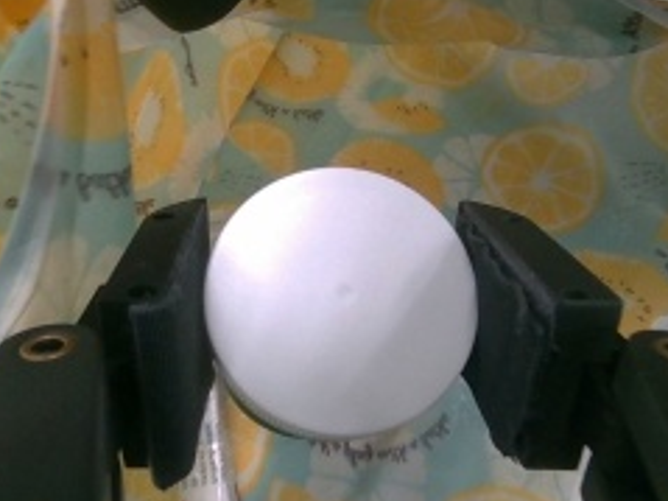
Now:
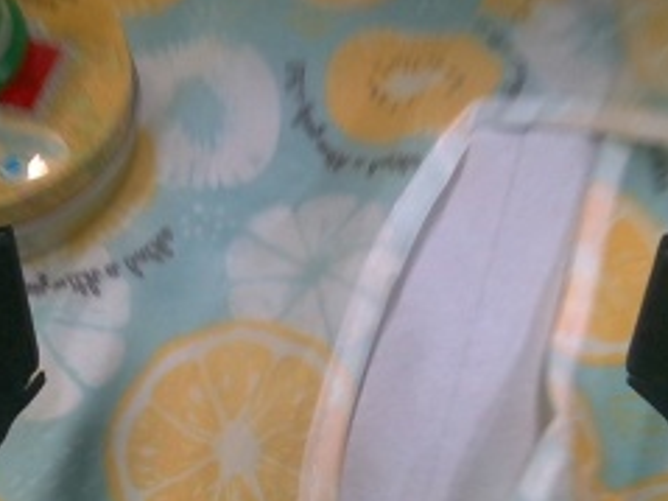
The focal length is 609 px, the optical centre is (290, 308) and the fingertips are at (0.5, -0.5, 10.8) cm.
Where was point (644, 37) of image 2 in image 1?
out of view
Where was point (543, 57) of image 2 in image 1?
out of view
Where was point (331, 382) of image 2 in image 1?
out of view
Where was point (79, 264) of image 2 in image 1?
[395, 441]
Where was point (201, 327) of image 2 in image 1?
[472, 487]
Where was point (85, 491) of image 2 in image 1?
out of view
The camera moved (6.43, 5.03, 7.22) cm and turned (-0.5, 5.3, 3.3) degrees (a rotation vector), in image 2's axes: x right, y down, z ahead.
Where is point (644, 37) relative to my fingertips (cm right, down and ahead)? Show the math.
Match in image 1: out of view, so can't triangulate
Estimated depth ≈ 15.5 cm
Right of the camera = (x - centre x) × depth / focal length = (644 - 290) × 15.5 / 609 = 9.0 cm
Down from the camera = (y - centre y) × depth / focal length = (37 - 308) × 15.5 / 609 = -6.9 cm
From the fingertips = (right, down, depth) - fingertips = (9.0, -6.9, 15.5) - (0.5, -0.5, 10.8) = (8.5, -6.4, 4.7) cm
Would the fingertips close on that exact spot? no
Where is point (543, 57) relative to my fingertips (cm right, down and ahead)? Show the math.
Match in image 1: out of view, so can't triangulate
Estimated depth ≈ 16.9 cm
Right of the camera = (x - centre x) × depth / focal length = (543 - 290) × 16.9 / 609 = 7.0 cm
Down from the camera = (y - centre y) × depth / focal length = (57 - 308) × 16.9 / 609 = -7.0 cm
From the fingertips = (right, down, depth) - fingertips = (7.0, -7.0, 16.9) - (0.5, -0.5, 10.8) = (6.5, -6.5, 6.1) cm
Would the fingertips close on that exact spot? no
